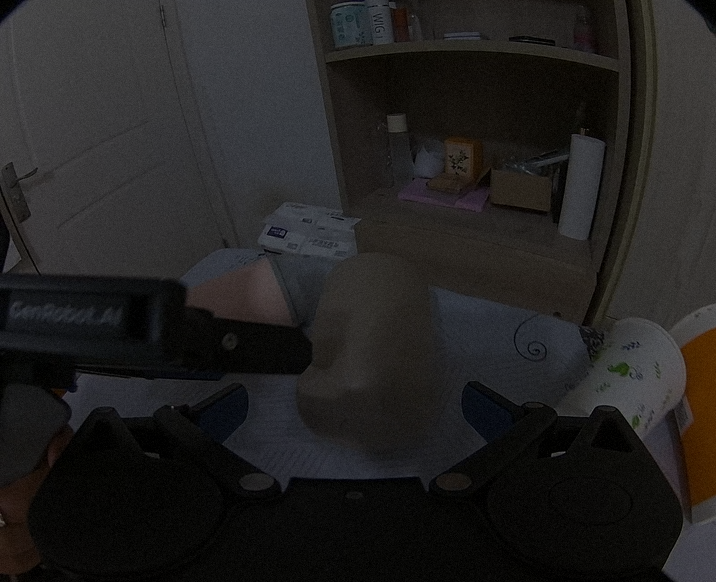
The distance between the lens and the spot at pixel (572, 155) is 40.2 cm.
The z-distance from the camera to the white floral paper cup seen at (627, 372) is 13.3 cm.
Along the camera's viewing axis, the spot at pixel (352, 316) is 16.8 cm out.
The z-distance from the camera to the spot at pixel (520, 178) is 51.7 cm.
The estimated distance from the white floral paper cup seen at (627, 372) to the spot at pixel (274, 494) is 18.0 cm.
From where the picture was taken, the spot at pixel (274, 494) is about 5.3 cm away.
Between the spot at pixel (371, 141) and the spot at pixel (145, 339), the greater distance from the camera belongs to the spot at pixel (371, 141).
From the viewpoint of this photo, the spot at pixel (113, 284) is 6.1 cm away.
